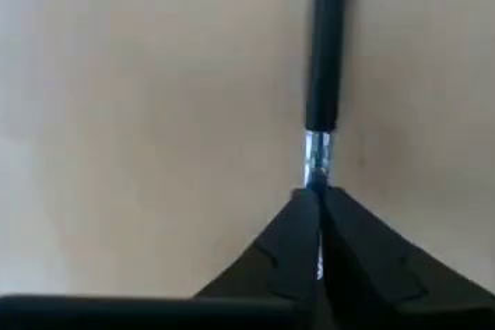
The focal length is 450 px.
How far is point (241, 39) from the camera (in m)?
0.11
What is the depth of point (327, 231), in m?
0.09
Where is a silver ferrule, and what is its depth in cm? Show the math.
Position in the image: (318, 140)
Edge pixels: (316, 184), (319, 132)
Size in pixels = sqrt((319 - 316)^2 + (184 - 132)^2) = 52 px
Actual size ≈ 1.3 cm
Distance from the camera = focal length * actual size / size in pixels = 450 * 1.3 / 52 = 11.2 cm
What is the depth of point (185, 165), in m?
0.12
